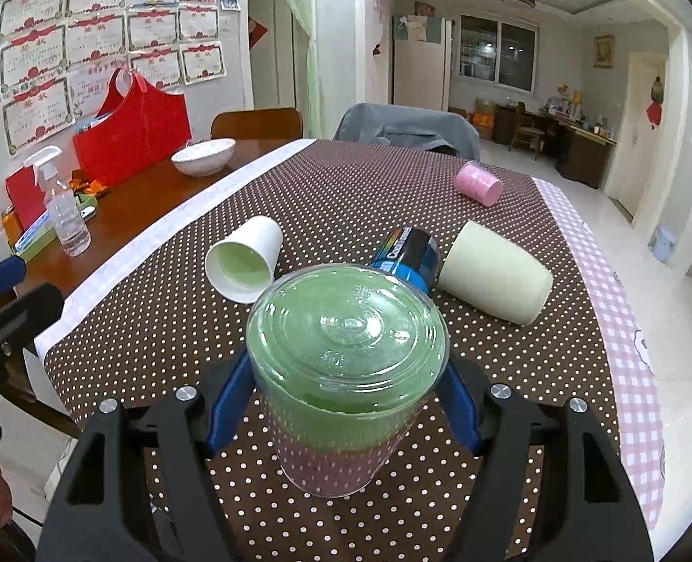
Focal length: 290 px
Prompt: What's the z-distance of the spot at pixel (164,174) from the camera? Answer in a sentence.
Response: The spot at pixel (164,174) lies at roughly 24.7 inches from the camera.

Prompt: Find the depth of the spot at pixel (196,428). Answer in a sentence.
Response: Relative to the camera, the spot at pixel (196,428) sits at a depth of 2.5 inches.

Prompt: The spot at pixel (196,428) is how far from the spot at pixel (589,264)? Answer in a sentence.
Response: The distance separating the spot at pixel (589,264) and the spot at pixel (196,428) is roughly 19.8 inches.

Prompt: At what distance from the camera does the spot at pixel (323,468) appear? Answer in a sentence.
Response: The spot at pixel (323,468) appears at a camera distance of 4.1 inches.

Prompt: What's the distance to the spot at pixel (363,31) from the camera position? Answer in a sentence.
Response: The spot at pixel (363,31) lies at roughly 63.1 inches from the camera.

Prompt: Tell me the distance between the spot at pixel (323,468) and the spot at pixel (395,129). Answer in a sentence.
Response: The segment joining the spot at pixel (323,468) and the spot at pixel (395,129) has a length of 38.9 inches.

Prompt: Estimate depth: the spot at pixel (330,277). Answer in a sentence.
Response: In this image, the depth of the spot at pixel (330,277) is roughly 4.0 inches.

